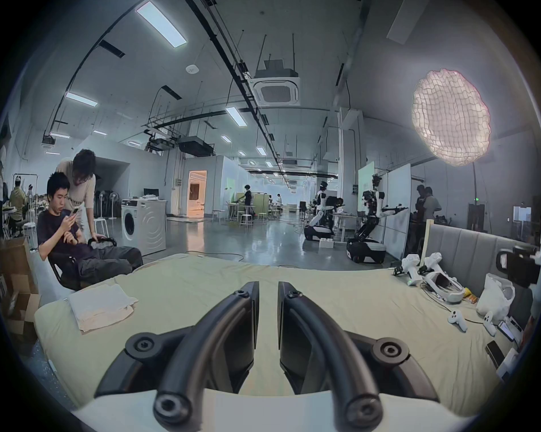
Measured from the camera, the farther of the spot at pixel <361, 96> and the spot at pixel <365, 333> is the spot at pixel <361, 96>.
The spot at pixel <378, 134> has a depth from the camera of 18.1 ft.
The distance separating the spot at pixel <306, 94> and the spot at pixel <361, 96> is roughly 6.4 ft.
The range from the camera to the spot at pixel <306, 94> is 15.0 ft.
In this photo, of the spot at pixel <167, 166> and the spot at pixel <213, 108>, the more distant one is the spot at pixel <167, 166>.
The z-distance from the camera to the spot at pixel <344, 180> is 18.0 ft.
